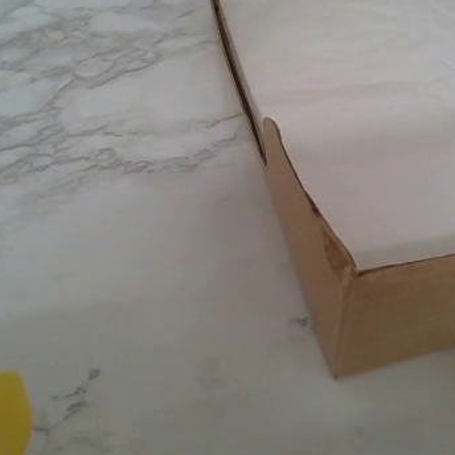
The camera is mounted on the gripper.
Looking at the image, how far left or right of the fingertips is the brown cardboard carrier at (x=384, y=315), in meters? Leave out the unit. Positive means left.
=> -0.025
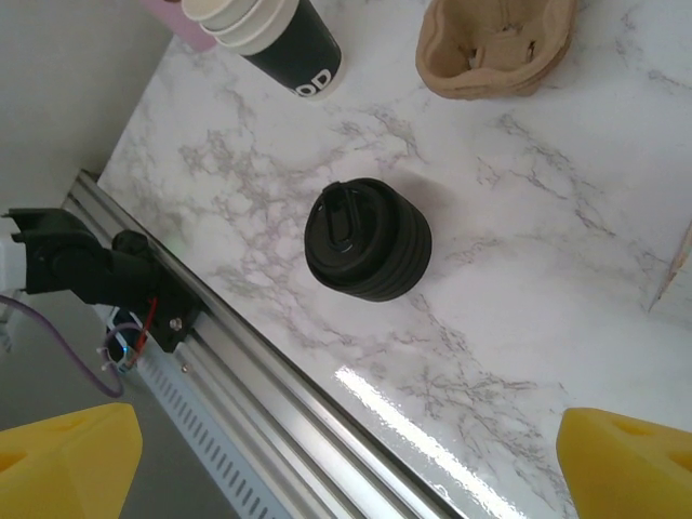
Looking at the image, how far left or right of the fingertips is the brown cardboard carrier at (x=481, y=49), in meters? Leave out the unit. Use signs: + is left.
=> -0.105
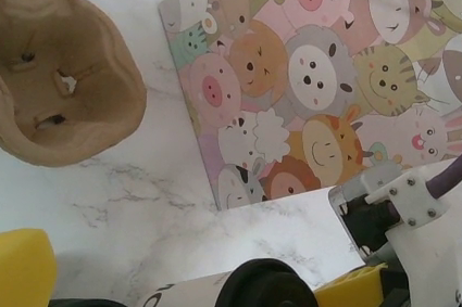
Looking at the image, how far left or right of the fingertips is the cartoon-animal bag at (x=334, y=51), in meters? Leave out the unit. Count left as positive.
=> -0.047
